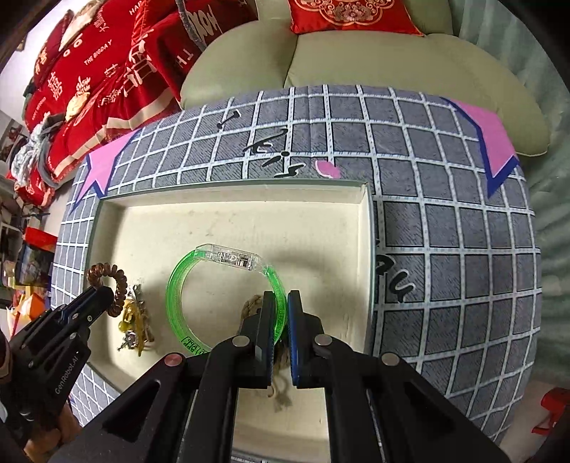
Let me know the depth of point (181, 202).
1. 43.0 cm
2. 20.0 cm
2.
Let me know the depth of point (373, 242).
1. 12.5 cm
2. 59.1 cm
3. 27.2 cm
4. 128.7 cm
1.
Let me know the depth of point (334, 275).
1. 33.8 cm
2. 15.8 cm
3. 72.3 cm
2.
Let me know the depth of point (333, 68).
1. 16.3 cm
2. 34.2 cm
2.
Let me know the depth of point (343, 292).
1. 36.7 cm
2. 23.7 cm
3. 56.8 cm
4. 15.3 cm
4.
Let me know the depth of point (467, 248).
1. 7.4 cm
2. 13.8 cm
2.
